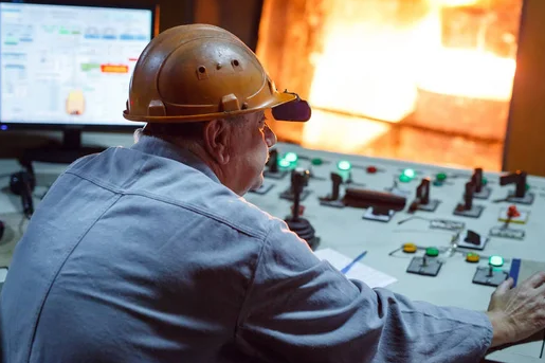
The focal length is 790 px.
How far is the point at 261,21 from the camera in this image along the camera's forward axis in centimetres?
368

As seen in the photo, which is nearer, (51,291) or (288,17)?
(51,291)

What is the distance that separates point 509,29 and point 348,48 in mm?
721

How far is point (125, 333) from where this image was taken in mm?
1192

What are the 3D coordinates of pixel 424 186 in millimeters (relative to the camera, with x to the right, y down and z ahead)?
(458, 16, 2376)

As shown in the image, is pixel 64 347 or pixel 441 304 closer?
pixel 64 347

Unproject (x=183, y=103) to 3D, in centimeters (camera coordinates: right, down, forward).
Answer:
(-16, -14, 140)

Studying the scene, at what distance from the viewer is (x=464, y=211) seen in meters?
2.31

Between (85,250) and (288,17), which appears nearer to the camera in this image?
(85,250)

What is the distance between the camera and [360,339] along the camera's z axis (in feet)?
4.31

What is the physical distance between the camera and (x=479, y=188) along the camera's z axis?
2.48 metres

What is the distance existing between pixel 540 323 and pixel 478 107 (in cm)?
187

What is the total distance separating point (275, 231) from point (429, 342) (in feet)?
1.24

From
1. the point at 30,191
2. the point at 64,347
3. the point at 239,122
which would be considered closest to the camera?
the point at 64,347

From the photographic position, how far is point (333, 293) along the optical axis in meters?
1.31

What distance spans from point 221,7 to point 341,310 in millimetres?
2445

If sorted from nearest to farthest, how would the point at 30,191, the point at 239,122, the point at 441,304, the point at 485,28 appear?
the point at 239,122, the point at 441,304, the point at 30,191, the point at 485,28

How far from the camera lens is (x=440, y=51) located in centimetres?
335

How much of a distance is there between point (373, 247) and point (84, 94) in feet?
3.65

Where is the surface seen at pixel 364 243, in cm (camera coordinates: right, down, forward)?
(24, 16, 207)

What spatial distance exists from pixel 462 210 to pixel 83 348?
1424 millimetres

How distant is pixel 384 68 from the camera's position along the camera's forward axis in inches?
138

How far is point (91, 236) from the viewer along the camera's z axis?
124 centimetres
